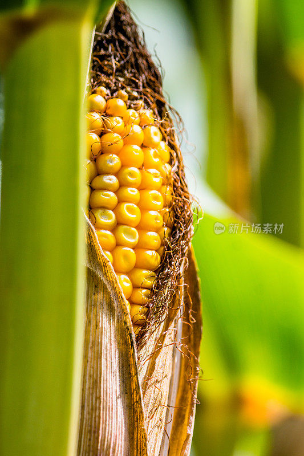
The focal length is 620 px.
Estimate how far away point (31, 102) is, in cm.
15.5
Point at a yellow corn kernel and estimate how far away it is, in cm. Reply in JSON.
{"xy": [93, 145], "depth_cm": 21.9}
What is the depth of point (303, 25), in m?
0.32
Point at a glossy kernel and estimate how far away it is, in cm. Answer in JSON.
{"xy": [103, 199], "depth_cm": 21.5}
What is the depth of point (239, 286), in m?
0.30
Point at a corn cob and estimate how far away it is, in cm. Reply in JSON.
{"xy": [128, 192], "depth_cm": 21.9}
